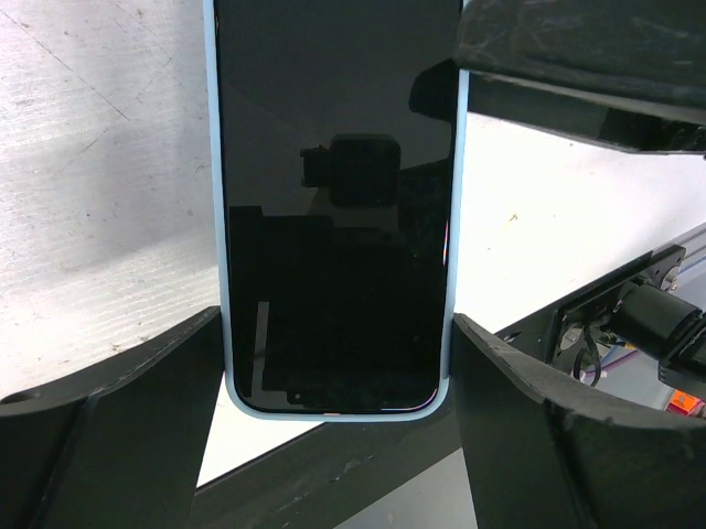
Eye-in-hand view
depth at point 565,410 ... 6.9 cm
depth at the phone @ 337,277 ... 12.3 cm
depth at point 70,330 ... 17.5 cm
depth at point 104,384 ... 8.2 cm
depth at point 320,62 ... 10.9 cm
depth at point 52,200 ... 15.1 cm
